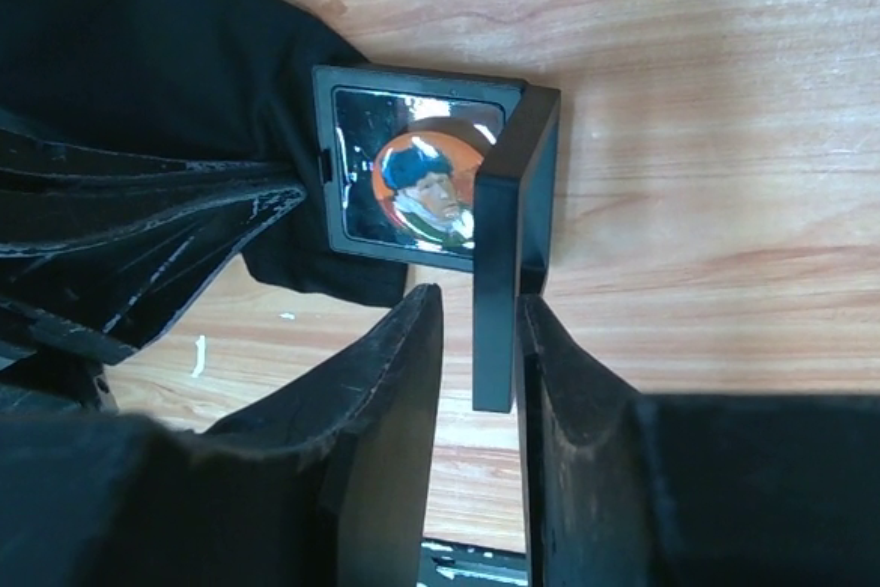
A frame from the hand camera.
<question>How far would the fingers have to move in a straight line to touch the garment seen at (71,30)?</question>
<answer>152 millimeters</answer>
